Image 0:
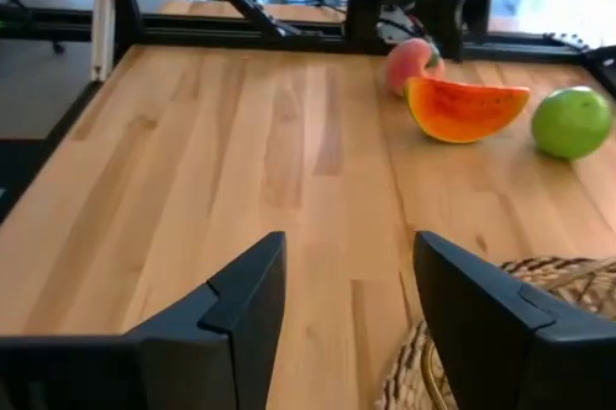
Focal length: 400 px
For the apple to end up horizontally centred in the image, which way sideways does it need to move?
left
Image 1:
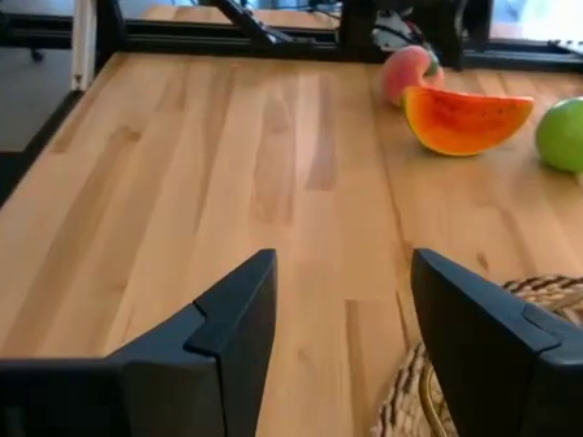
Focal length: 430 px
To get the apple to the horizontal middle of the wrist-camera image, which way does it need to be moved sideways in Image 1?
left
